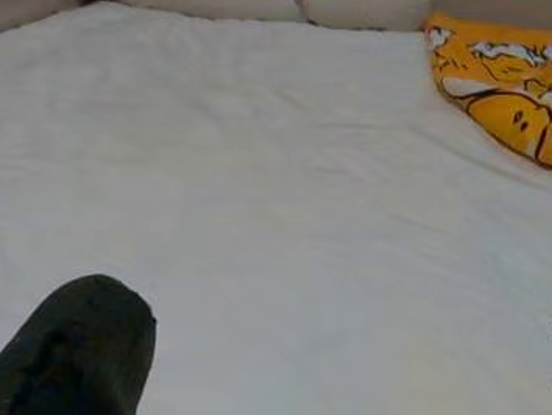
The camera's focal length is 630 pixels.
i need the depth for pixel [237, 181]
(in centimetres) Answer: 63.7
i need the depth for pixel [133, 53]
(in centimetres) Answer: 100.6
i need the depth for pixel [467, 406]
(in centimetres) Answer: 37.5
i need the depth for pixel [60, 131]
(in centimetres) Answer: 72.2
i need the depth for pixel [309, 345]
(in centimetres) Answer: 42.1
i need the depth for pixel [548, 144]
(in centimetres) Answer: 71.5
